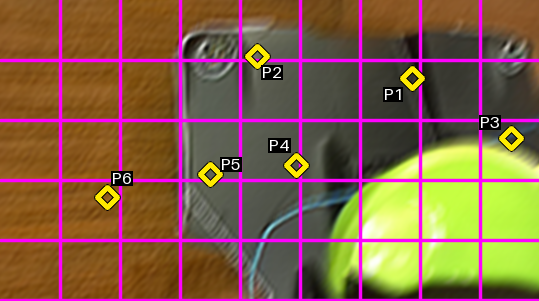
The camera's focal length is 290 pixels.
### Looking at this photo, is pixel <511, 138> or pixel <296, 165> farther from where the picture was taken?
pixel <511, 138>

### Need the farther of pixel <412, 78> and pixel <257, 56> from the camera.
pixel <412, 78>

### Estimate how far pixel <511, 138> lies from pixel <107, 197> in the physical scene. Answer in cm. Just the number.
78.4

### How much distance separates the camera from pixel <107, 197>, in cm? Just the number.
61.1

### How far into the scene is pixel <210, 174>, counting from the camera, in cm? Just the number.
41.3

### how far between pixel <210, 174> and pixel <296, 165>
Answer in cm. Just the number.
12.6

